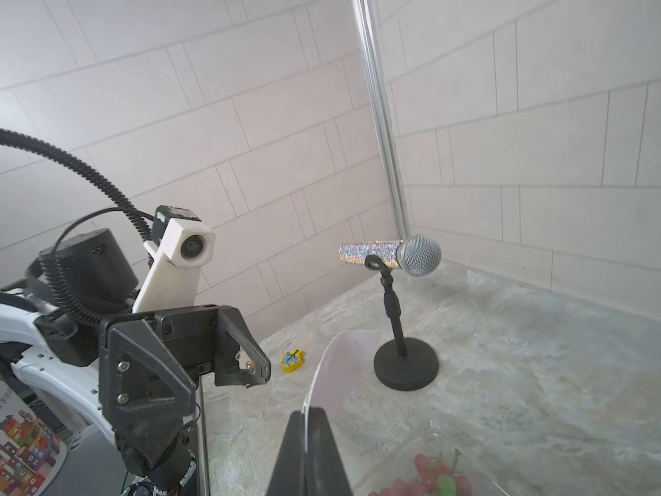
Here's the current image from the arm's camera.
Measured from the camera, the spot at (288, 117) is 72cm away.
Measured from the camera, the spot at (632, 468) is 33cm away.
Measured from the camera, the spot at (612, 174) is 47cm away.
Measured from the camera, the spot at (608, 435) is 36cm away.
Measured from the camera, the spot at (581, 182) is 50cm away.
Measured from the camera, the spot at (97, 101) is 54cm away.
